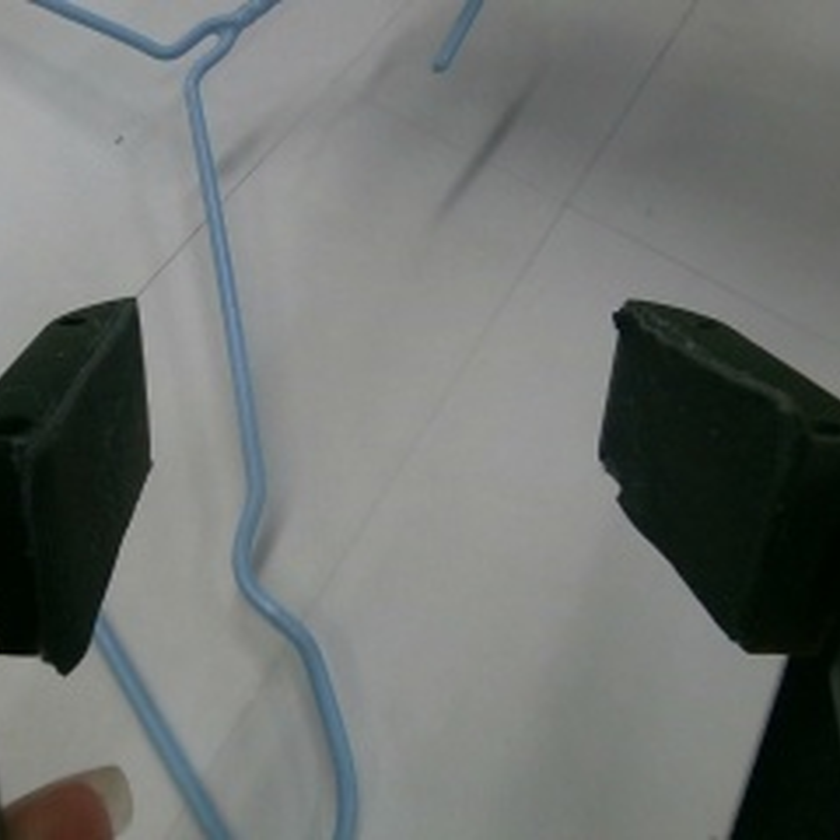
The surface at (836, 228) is 0 centimeters above the tabletop.
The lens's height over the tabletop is 19 centimeters.
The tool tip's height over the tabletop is 10 centimeters.
